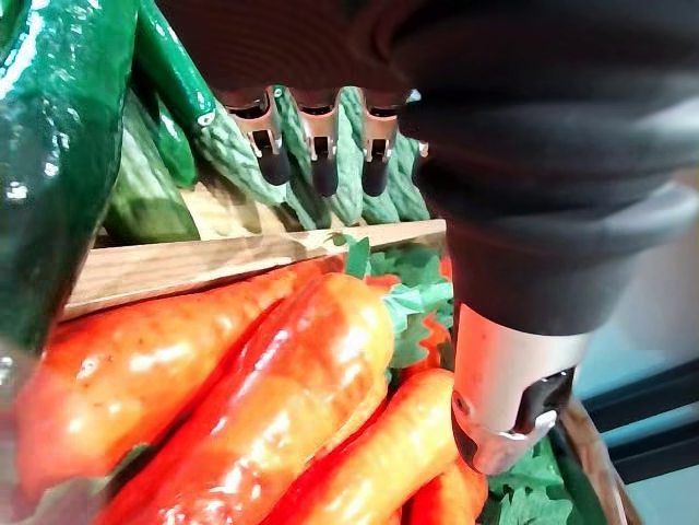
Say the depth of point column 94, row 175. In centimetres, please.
10.4
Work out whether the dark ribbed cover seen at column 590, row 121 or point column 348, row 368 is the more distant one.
point column 348, row 368
